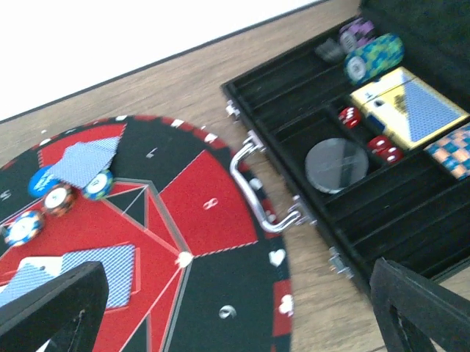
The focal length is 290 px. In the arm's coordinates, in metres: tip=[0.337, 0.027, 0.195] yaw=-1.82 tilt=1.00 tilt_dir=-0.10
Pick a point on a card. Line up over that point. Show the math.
Card: pixel (116, 259)
Spot straight below the gripper: (285, 322)
Offset right in the image ~ -0.174 m
Offset up in the image ~ 0.061 m
Image right, in the arm's axes = (cos(yaw), sin(yaw)) = (cos(-1.82), sin(-1.82)) = (-0.247, -0.969)
Image up, in the arm's axes = (-sin(yaw), cos(yaw)) = (0.969, -0.247)
Move = offset right * image right + offset up * image up = -0.174 * (-0.247, -0.969) + 0.061 * (0.969, -0.247) = (0.102, 0.154) m
Goal = tip + move = (0.337, 0.027) + (0.102, 0.154) = (0.439, 0.181) m
Distance to move = sqrt(0.102**2 + 0.154**2) = 0.185 m
Lined up before the move (within 0.02 m)? 0.185 >= 0.02, so no
